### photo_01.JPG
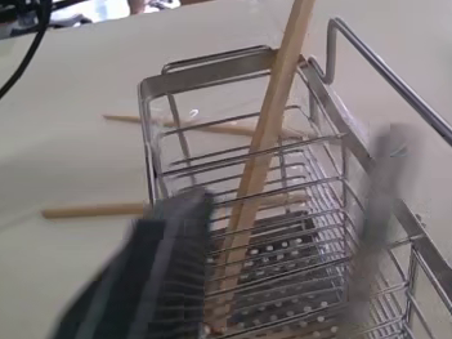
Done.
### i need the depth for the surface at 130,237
approx. 7.7 cm

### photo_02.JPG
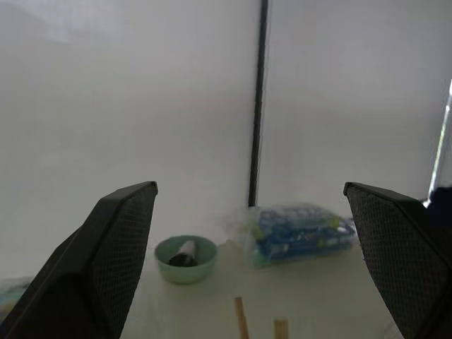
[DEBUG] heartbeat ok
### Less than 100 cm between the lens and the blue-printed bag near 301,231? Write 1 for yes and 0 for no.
1

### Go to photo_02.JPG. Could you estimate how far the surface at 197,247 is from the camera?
approx. 62.8 cm

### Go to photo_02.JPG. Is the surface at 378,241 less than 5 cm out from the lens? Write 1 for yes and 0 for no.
0

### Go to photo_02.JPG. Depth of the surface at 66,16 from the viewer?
approx. 61.8 cm

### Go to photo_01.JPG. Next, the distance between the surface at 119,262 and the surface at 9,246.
approx. 35.2 cm

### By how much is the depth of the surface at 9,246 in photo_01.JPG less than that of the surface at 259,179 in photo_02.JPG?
63.0 cm

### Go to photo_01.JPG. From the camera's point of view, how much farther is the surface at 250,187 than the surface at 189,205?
approx. 16.5 cm

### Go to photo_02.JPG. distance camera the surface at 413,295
approx. 6.8 cm

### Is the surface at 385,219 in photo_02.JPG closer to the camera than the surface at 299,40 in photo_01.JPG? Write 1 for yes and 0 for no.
1

